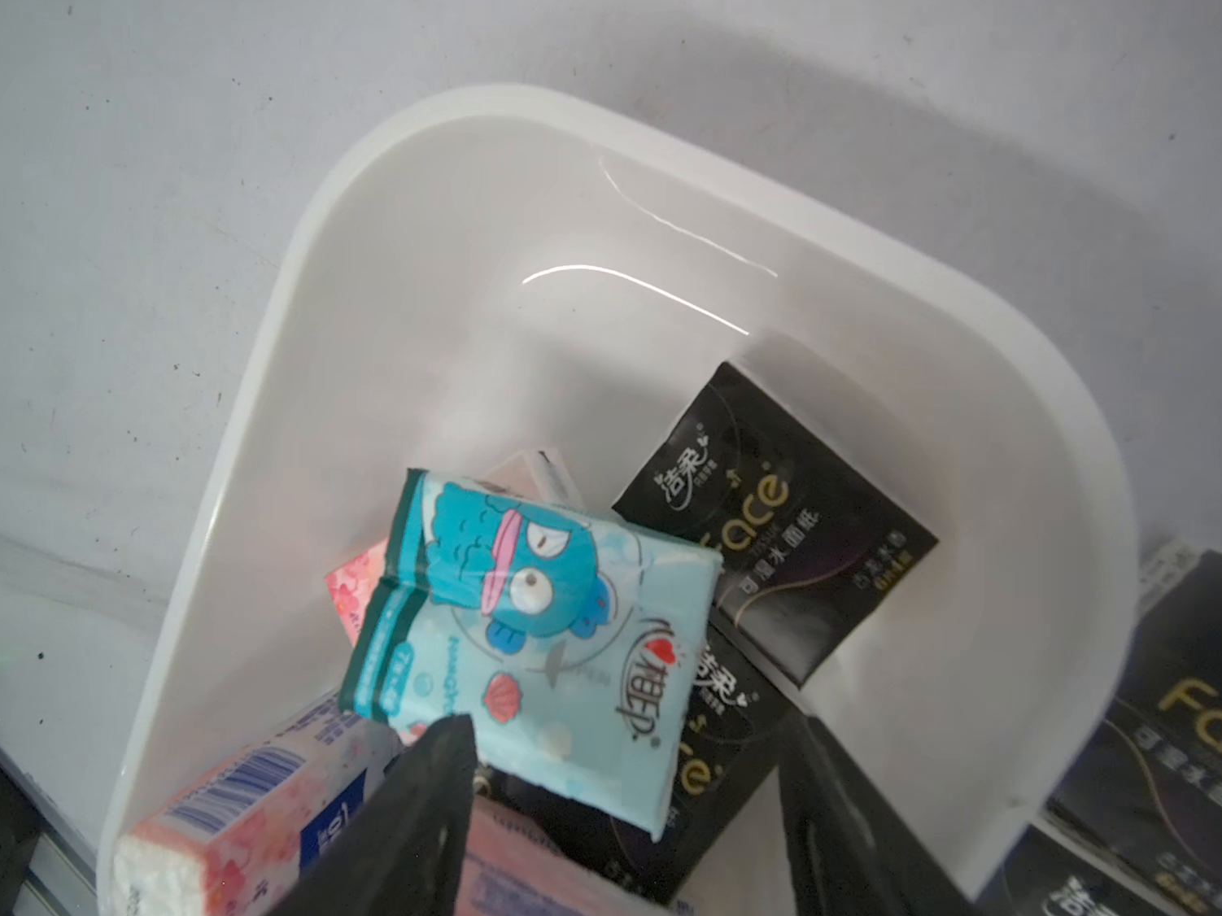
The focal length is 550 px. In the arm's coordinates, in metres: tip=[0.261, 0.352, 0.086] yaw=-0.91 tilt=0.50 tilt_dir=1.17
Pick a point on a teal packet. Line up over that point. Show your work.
Teal packet: at (535, 622)
Spot straight below the gripper: (641, 728)
Offset right in the image ≈ -0.021 m
Offset up in the image ≈ 0.017 m
Image right, in the arm's axes = (cos(yaw), sin(yaw)) = (cos(-0.91), sin(-0.91)) = (0.614, -0.790)
Image up, in the arm's axes = (-sin(yaw), cos(yaw)) = (0.790, 0.614)
Move = offset right × image right + offset up × image up = -0.021 × (0.614, -0.790) + 0.017 × (0.790, 0.614) = (0.001, 0.027) m
New position = tip + move = (0.261, 0.352) + (0.001, 0.027) = (0.262, 0.379) m
Length of the move = √(0.001² + 0.027²) = 0.027 m
Lined up before moving (within 0.02 m)? 0.027 ≥ 0.02, so no
